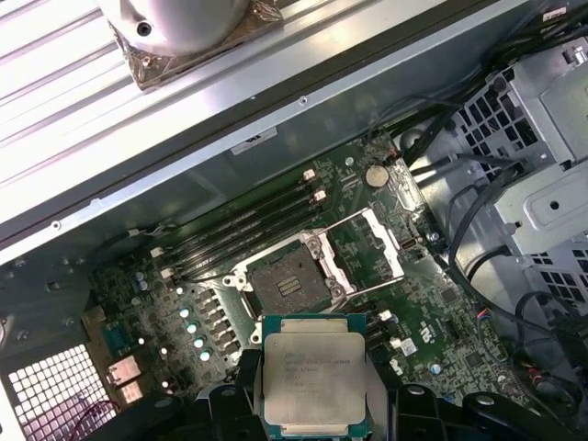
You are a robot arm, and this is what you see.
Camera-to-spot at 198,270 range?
12.7 inches.

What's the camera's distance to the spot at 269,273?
12.6 inches.

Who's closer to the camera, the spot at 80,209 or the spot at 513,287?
The spot at 80,209.

